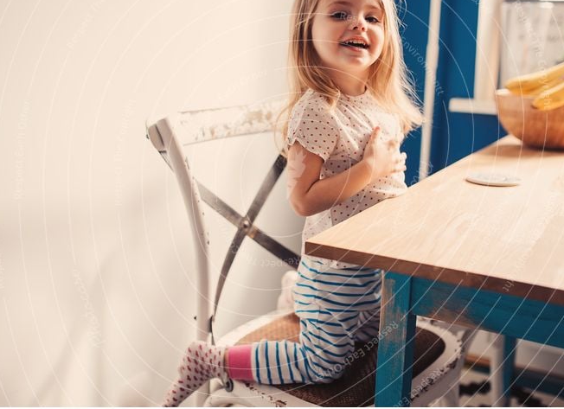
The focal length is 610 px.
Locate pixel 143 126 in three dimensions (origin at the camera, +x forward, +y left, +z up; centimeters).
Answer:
(80, 18, 10)

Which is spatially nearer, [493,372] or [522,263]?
[522,263]

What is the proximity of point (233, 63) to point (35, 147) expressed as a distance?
0.38m

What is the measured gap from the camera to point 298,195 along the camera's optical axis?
2.03 feet

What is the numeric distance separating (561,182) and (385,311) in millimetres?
353

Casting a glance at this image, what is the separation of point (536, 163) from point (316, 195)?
381mm

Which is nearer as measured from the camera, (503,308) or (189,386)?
(503,308)

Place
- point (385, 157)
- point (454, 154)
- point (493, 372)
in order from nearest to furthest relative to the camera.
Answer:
point (385, 157)
point (493, 372)
point (454, 154)

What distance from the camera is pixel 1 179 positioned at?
63 cm

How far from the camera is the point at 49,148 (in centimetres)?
67

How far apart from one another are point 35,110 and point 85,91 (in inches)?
2.7

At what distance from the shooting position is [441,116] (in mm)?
1273

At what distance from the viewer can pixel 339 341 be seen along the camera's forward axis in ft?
2.03

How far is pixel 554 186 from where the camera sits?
2.31 ft

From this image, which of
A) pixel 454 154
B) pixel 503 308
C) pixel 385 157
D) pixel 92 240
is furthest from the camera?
pixel 454 154

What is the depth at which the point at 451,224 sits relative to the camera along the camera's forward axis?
1.81ft

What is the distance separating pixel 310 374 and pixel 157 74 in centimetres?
43

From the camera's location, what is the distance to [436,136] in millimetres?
1278

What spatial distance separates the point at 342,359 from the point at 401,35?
74 centimetres

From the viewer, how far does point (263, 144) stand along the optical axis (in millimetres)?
1082

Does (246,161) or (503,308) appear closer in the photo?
(503,308)

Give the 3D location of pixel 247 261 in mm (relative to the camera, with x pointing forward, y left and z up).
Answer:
(1104, 61, -102)

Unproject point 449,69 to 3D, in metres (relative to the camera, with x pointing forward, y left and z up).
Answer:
(1.26, -0.35, 0.28)
